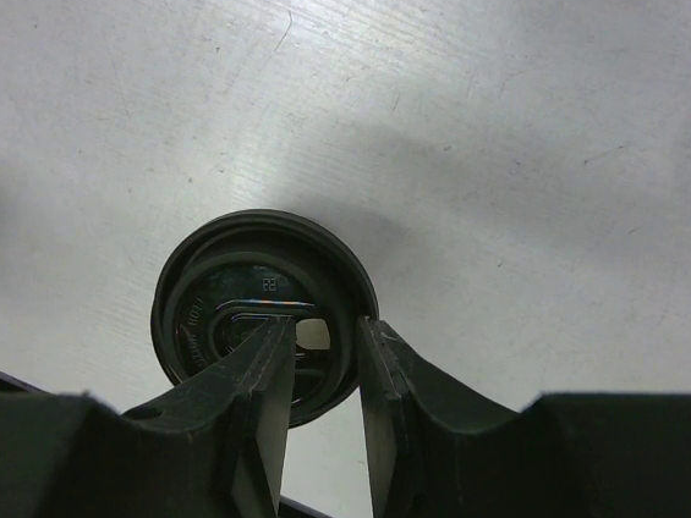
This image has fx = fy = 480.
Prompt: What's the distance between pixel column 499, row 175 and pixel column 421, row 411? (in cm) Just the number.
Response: 21.0

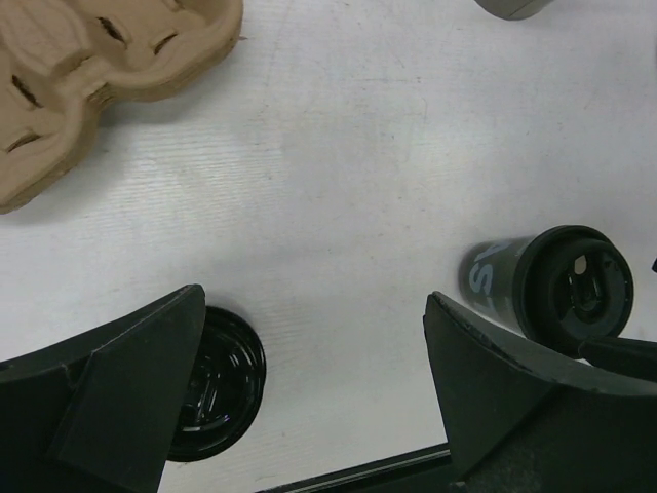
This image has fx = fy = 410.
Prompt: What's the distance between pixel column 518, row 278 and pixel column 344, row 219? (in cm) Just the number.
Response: 13.3

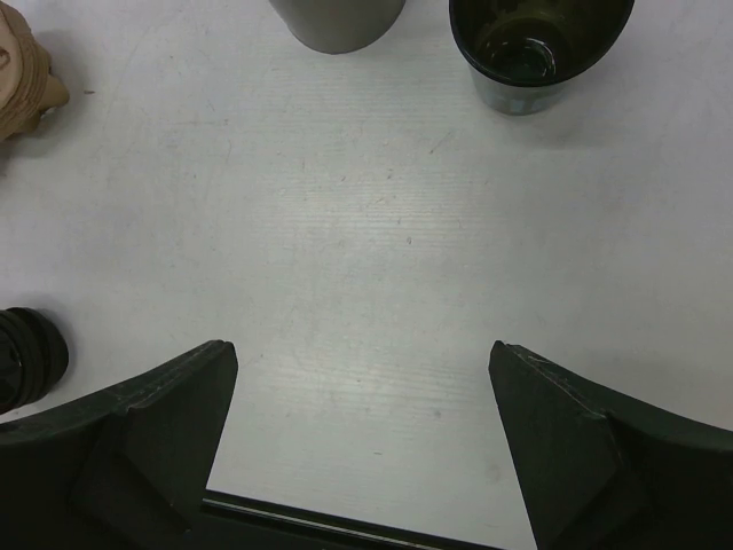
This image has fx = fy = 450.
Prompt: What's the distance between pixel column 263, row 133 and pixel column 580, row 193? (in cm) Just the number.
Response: 24.5

